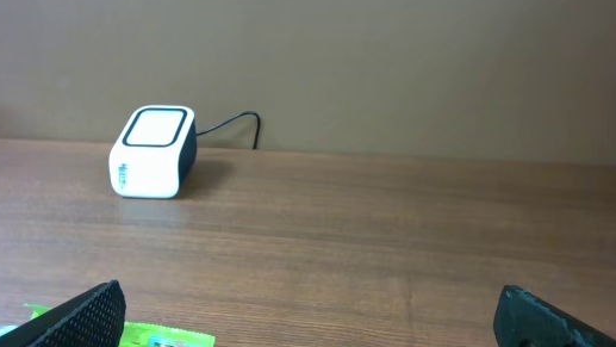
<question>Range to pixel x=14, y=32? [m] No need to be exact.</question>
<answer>0.59</answer>
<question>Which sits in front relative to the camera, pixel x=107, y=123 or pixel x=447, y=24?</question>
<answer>pixel x=447, y=24</answer>
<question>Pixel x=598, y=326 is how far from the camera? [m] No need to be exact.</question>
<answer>0.32</answer>
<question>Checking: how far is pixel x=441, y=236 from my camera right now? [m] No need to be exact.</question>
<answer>0.43</answer>
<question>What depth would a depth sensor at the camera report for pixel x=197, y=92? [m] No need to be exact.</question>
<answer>0.61</answer>
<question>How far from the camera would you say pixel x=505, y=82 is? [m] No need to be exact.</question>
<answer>0.56</answer>
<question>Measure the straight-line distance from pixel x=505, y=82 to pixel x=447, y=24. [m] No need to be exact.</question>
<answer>0.13</answer>
